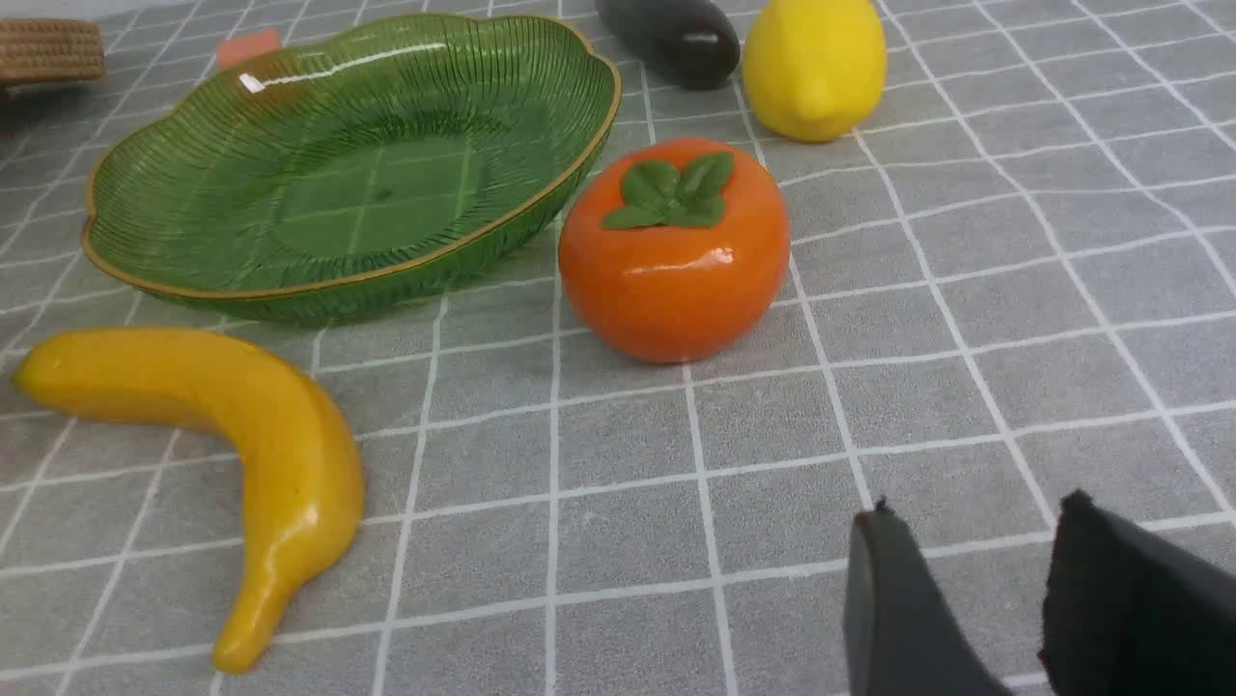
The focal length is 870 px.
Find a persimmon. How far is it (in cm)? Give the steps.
Position in the image: (673, 251)
Edge pixels: (575, 312), (779, 190)
Size in the image = √((779 - 575)² + (312 - 190)²) = 238 px
Physical size ≈ 8.2 cm
Depth = focal length · physical size / size in the image = 870 · 8.2 / 238 = 30.0 cm
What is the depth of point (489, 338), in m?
0.345
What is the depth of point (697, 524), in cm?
26.6
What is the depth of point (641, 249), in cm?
28.4
